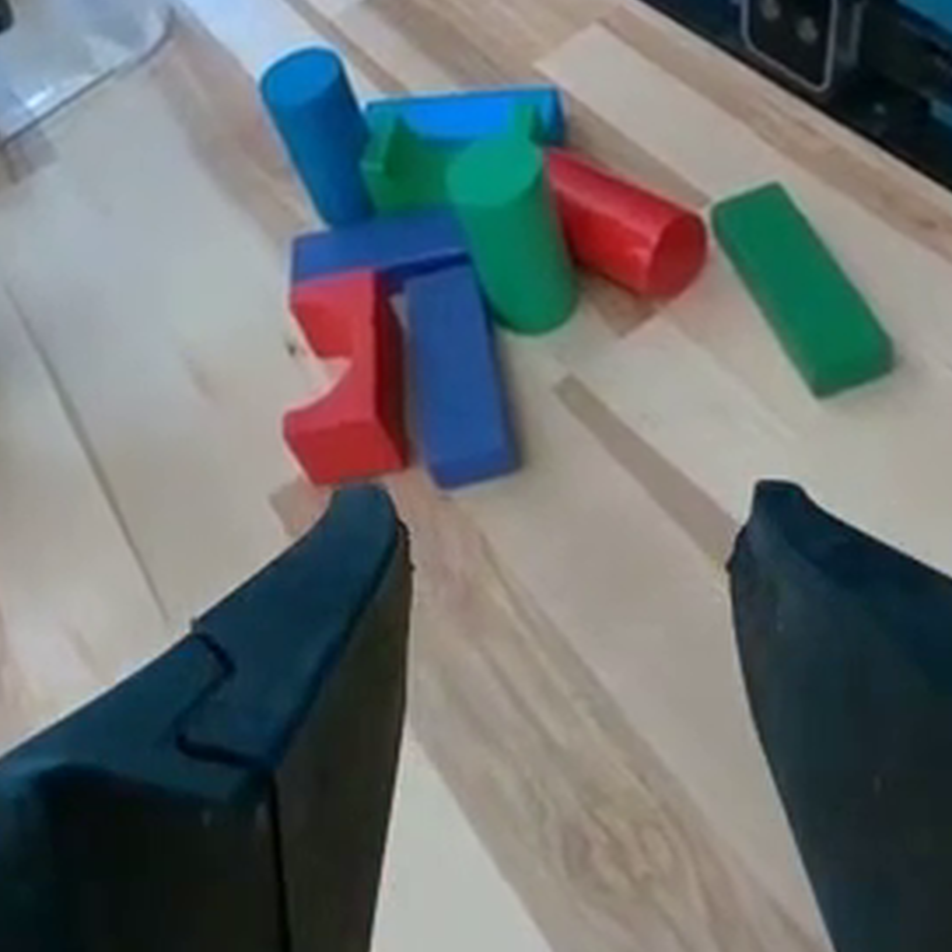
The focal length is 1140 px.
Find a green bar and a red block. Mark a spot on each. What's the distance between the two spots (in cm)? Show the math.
Green bar: pixel (827, 330), depth ≈ 32.1 cm
Red block: pixel (635, 236), depth ≈ 34.6 cm
Difference in the image plane ≈ 5.9 cm
Depth difference = 34.6 - 32.1 = 2.5 cm
Distance = √(difference in the image plane² + depth difference²) = √(5.9² + 2.5²) = 6.4 cm
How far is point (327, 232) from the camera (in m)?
0.399
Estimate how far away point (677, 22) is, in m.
0.447
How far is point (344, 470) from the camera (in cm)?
34.1
